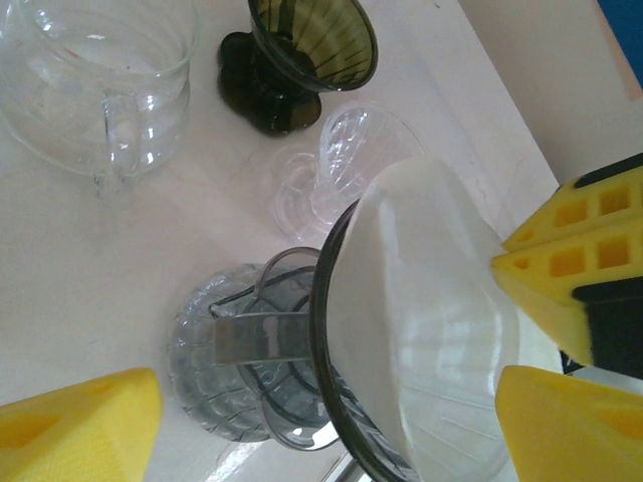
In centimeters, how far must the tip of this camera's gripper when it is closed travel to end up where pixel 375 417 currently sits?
2.2

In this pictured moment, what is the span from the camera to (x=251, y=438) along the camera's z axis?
0.772ft

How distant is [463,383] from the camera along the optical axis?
0.387 ft

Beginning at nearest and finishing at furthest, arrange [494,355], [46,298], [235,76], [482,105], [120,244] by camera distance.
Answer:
[494,355], [46,298], [120,244], [235,76], [482,105]

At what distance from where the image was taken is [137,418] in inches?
3.31

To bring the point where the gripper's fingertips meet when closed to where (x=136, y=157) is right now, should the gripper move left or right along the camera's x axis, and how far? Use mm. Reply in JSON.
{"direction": "left", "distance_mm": 92}

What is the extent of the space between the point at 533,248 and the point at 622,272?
0.089ft

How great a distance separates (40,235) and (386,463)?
220 mm

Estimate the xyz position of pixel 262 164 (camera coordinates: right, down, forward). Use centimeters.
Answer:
(-4.7, -6.1, 31.4)

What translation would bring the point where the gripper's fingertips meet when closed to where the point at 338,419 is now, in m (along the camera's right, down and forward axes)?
(0.003, 0.013, 0.011)

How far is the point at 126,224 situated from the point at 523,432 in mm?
239

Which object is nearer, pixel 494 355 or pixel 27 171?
pixel 494 355

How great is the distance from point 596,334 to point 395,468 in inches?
2.66

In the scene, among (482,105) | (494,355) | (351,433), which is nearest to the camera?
(351,433)

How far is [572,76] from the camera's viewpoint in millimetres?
570

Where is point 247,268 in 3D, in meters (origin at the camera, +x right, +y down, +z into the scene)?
(-0.052, 0.020, 0.276)

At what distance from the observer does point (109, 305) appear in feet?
0.76

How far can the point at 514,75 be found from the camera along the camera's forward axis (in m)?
0.61

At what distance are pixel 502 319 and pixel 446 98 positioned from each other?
1.366ft

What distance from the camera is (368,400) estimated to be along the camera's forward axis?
0.11m

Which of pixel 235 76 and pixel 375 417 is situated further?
pixel 235 76

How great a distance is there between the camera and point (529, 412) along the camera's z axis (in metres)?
0.08

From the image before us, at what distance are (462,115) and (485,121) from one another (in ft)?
0.16

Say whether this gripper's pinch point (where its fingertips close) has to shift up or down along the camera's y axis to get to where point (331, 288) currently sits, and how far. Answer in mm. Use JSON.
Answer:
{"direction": "up", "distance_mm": 21}

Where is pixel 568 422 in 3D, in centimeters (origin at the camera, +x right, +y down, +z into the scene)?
(4.3, 3.2, 6.8)

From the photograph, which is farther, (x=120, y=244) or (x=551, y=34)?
(x=551, y=34)

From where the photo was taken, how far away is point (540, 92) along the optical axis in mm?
605
